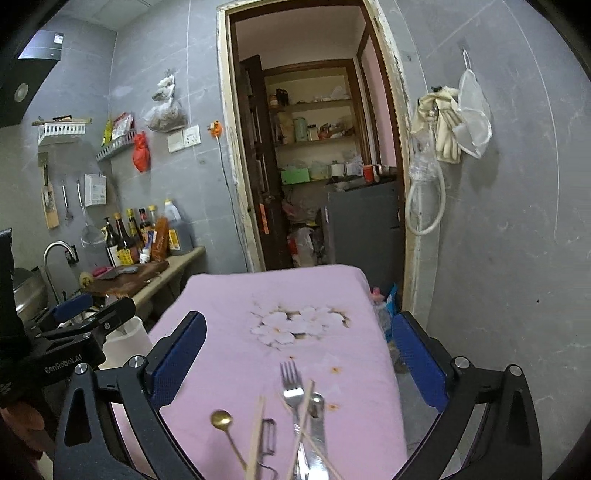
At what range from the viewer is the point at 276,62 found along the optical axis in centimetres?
164.9

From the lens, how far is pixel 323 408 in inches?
9.25

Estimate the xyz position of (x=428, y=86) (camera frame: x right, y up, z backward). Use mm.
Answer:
(540, 666, -637)

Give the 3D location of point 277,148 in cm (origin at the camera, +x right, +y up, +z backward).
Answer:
(-19.4, 98.9, -209.5)

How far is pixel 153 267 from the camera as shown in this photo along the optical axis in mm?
738

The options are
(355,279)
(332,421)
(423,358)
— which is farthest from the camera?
(355,279)

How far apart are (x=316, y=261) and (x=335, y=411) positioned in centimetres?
176.1

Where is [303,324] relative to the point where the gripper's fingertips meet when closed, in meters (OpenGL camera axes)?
(0.010, -0.109, -0.290)

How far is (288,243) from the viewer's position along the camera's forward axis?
6.235 feet

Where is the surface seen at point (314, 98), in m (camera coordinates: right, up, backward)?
(0.171, 1.479, -1.877)

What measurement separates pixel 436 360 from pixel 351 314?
1.215ft

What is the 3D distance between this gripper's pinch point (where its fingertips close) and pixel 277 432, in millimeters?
202

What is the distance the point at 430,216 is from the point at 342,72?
1853mm

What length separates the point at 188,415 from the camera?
0.228m

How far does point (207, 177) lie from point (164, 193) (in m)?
0.247

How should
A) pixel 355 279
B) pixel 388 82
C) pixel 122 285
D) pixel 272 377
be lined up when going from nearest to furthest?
pixel 272 377, pixel 355 279, pixel 122 285, pixel 388 82

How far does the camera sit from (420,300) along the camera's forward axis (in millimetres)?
990

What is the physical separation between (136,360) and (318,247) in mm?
1926

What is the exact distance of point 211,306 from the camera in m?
0.508

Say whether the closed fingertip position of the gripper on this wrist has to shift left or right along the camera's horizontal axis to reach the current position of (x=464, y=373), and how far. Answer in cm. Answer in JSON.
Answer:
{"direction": "right", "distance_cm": 5.8}

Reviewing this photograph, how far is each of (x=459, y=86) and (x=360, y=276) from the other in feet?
2.026

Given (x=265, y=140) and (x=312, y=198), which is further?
(x=312, y=198)

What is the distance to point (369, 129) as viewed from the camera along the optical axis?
177.5 cm

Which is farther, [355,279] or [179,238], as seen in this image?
[179,238]

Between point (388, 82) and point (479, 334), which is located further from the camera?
point (388, 82)

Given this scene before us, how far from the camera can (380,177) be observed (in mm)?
1303

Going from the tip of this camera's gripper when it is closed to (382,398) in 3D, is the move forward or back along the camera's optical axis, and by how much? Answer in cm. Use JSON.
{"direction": "forward", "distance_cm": 10.4}
